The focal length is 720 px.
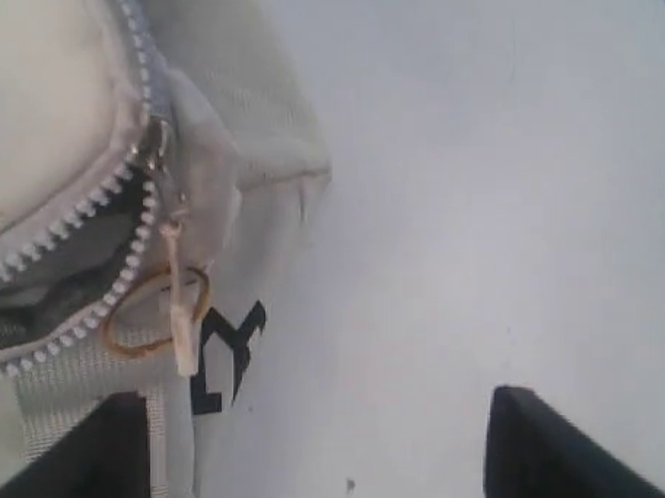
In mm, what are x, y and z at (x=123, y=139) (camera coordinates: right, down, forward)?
(-44, -23, 150)

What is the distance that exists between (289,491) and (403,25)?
22.1 cm

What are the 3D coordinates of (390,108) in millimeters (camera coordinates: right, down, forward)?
(26, -65, 331)

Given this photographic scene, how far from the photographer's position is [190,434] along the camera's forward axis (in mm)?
231

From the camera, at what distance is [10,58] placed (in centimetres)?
14.7

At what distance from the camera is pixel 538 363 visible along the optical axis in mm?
332

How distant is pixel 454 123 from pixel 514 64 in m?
0.060

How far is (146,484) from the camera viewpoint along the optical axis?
113 millimetres

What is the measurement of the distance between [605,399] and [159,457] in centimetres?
22.0

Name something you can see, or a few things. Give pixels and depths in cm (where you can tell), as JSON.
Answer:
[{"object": "zipper slider", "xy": [153, 144], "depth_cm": 15.3}, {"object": "gold ring", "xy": [142, 316]}]

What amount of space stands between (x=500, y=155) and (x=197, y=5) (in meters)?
0.165

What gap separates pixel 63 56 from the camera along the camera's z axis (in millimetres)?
149

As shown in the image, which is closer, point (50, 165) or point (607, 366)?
point (50, 165)

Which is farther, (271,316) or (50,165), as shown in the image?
(271,316)

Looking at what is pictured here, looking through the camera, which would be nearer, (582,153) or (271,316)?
(271,316)

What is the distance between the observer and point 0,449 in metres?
0.213

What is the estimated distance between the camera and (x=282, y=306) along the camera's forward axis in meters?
0.277

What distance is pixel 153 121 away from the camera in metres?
0.152
